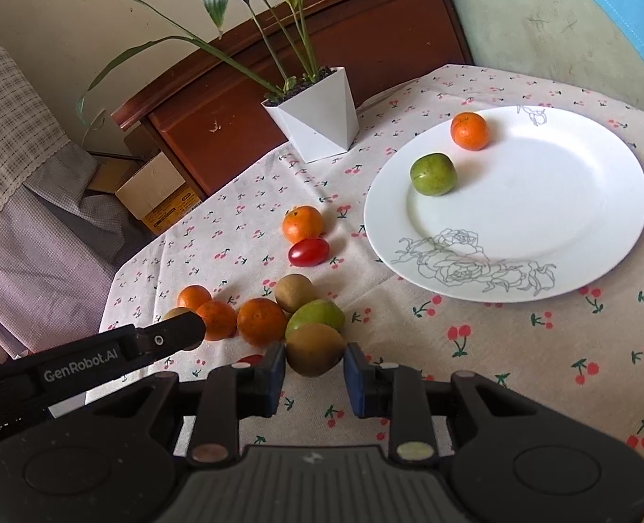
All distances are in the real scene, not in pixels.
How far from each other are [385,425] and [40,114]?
71.0 centimetres

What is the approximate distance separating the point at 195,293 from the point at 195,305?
0.010 meters

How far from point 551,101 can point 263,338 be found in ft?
1.086

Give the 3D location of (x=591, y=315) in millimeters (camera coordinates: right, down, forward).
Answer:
(135, 26, 135)

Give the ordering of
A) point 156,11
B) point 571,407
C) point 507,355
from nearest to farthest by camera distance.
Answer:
point 571,407
point 507,355
point 156,11

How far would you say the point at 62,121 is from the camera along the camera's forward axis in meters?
0.636

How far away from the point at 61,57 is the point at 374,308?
0.890 m

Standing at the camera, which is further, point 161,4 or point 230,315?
point 161,4

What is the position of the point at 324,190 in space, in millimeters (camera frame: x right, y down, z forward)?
(3, -68, 326)

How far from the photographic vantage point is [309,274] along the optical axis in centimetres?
25.4

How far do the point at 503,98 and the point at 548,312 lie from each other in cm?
25.7

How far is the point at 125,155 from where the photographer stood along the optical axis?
73.2 cm

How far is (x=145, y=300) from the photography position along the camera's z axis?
13.29 inches

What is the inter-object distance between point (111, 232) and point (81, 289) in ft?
0.369

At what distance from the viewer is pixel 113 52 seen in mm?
592

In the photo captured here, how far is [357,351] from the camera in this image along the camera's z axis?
123 millimetres

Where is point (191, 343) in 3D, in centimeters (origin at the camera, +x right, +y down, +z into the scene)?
(-6.0, 3.7, 14.9)

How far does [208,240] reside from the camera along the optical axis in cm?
36.9

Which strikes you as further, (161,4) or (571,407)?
(161,4)

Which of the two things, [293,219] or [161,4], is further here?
[161,4]

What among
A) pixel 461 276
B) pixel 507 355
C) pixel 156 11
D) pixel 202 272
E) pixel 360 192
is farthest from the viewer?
pixel 156 11

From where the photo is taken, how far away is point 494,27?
353mm

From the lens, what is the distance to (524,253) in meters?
0.173
